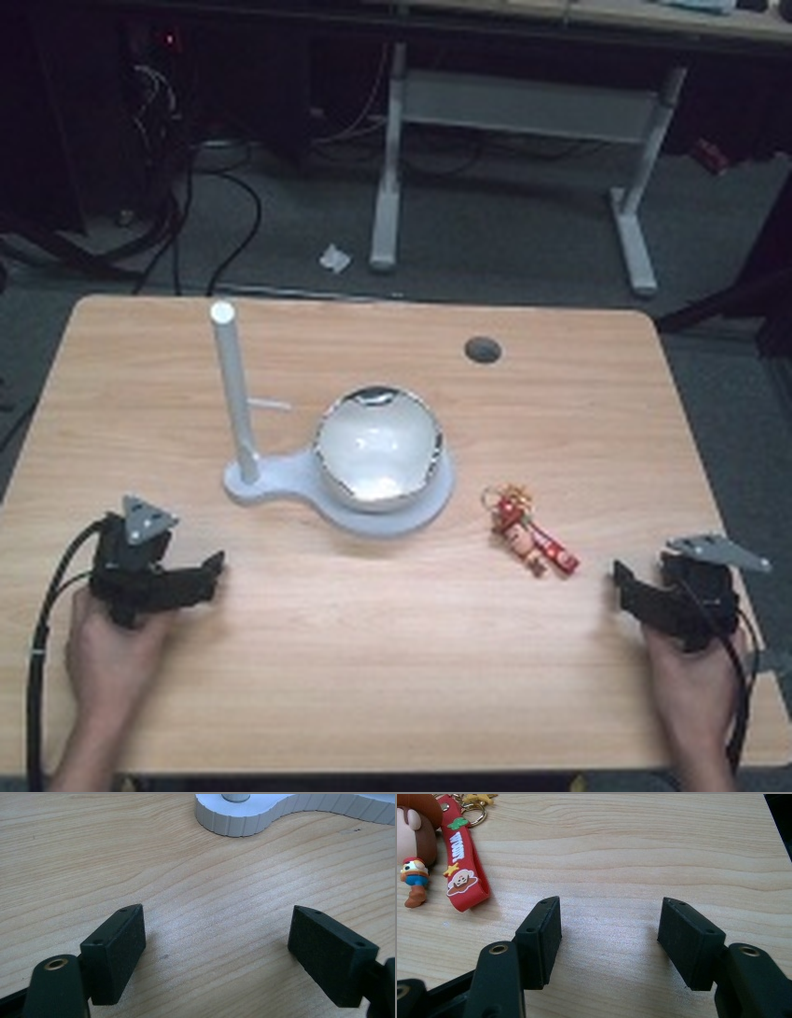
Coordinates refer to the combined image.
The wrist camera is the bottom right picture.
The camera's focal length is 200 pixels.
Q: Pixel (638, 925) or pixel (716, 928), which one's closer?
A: Pixel (716, 928).
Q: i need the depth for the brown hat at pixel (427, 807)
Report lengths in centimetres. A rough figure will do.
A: 13 cm.
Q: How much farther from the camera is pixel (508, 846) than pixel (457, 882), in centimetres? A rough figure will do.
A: 3 cm.
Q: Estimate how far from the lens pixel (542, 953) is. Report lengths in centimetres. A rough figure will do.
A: 7 cm.
